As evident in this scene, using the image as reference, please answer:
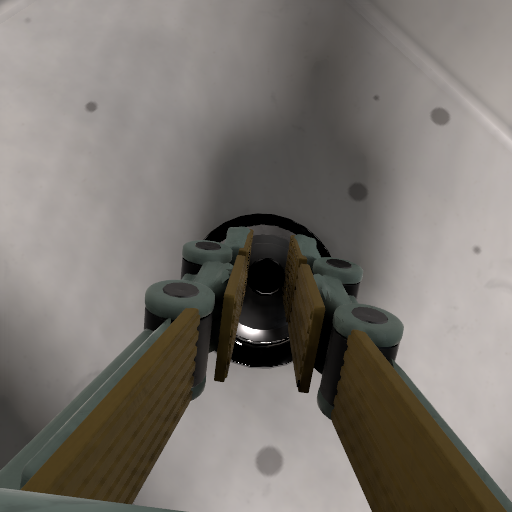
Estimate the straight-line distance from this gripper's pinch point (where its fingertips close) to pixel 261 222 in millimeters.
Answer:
59

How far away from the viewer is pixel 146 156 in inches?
10.16

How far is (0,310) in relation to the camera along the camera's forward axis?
23.4cm

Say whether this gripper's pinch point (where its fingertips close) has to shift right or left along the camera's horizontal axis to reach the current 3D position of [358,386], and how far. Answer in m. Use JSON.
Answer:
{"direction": "right", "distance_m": 0.022}

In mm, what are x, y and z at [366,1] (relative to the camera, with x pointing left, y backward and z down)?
(-76, -286, -176)

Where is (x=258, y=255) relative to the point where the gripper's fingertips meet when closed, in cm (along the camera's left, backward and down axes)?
(0.4, -3.5, -1.0)

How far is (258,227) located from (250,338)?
6.4 centimetres

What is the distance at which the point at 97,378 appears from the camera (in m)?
0.095

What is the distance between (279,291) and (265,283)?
0.021 metres

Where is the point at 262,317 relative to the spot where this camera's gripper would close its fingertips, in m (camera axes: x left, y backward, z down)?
(0.002, -0.028, 0.025)

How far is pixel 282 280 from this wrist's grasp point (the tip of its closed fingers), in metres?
0.017

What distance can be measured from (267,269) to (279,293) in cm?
2.3

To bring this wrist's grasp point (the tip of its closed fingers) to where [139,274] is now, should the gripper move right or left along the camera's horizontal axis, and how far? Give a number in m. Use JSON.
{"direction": "left", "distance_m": 0.074}

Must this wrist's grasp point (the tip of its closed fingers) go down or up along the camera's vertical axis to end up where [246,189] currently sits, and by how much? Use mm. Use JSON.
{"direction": "up", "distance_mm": 50}

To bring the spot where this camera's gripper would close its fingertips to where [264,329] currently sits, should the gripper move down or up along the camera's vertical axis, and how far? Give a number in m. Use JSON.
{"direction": "down", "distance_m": 0.031}

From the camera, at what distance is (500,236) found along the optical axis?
257 millimetres

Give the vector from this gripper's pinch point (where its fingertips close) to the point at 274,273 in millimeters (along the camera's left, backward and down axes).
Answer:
(-4, -14, 0)

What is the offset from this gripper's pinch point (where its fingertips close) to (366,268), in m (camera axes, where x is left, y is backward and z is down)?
(-0.061, -0.049, -0.002)

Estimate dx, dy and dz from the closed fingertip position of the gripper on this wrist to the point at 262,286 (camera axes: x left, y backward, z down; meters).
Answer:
(0.002, -0.012, 0.006)

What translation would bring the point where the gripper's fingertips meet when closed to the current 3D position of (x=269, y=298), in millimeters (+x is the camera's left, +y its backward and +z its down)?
(-2, -29, 14)
